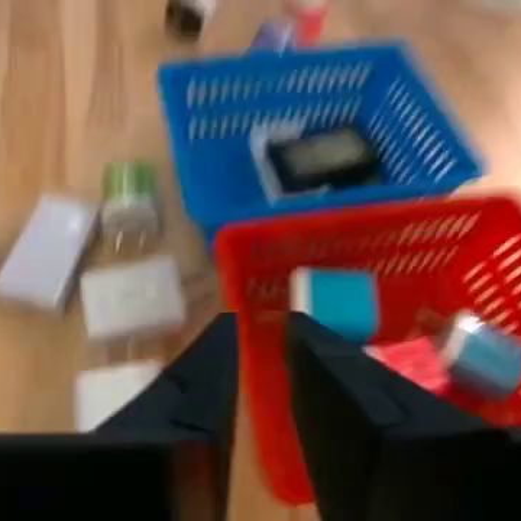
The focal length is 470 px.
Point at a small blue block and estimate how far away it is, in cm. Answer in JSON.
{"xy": [335, 294], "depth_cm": 21.9}
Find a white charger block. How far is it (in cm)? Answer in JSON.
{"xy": [132, 295], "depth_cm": 23.0}
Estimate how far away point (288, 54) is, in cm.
27.7
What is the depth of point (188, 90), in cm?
28.1
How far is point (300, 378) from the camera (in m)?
0.091
